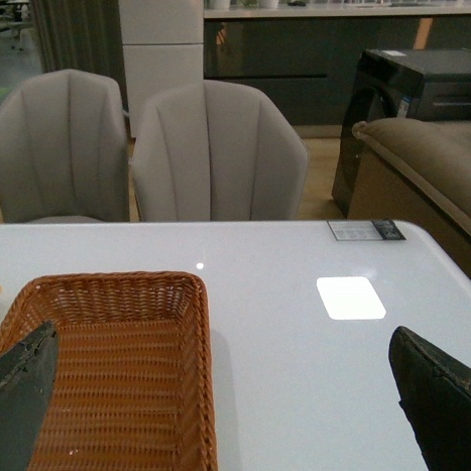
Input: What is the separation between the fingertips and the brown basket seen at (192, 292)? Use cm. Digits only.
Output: 43.1
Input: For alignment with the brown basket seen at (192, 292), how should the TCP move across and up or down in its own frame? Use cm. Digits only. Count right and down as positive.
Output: [-0.8, 24.8]
